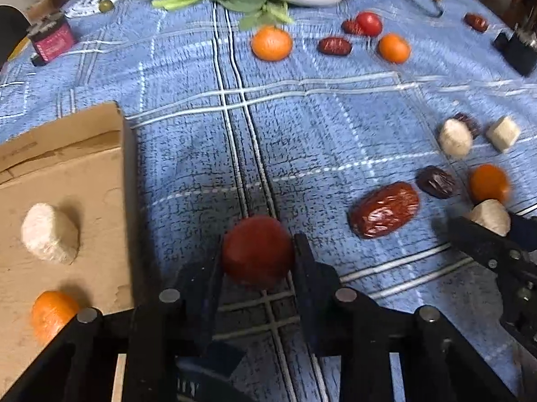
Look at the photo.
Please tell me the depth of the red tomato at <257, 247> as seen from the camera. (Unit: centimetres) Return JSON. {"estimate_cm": 10.2}
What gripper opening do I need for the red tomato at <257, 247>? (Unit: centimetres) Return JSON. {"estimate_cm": 2.8}
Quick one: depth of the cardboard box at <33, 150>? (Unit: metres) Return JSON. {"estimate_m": 0.162}
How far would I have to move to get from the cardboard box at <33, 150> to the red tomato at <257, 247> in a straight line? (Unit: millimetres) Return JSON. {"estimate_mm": 188}
